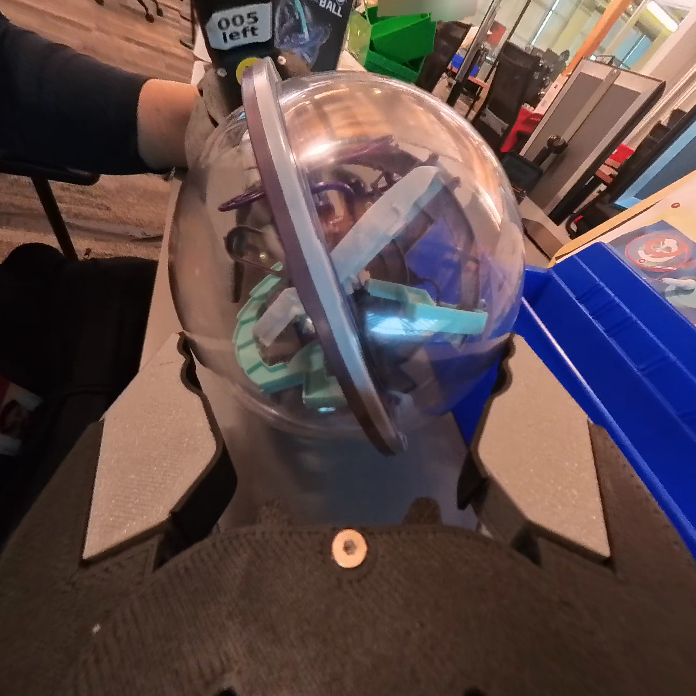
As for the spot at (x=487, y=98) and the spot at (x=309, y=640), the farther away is the spot at (x=487, y=98).
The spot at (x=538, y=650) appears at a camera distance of 0.040 m.
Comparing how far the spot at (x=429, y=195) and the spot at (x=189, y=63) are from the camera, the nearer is the spot at (x=429, y=195).
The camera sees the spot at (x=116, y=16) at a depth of 2.651 m.
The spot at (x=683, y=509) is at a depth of 0.243 m.
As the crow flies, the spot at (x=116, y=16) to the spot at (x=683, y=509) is 4.620 m.
